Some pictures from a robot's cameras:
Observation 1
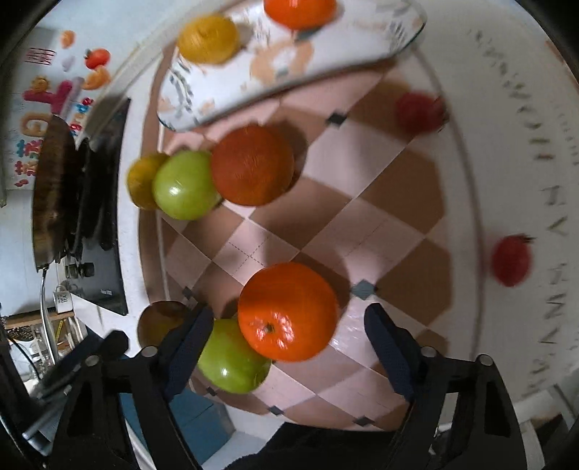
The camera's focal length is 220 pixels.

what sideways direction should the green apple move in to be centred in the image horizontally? Right.
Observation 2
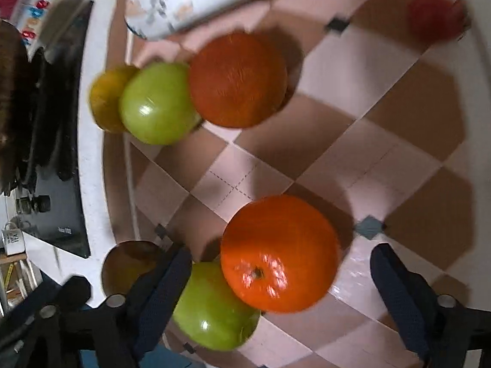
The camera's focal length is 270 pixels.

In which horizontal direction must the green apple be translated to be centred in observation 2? Right.
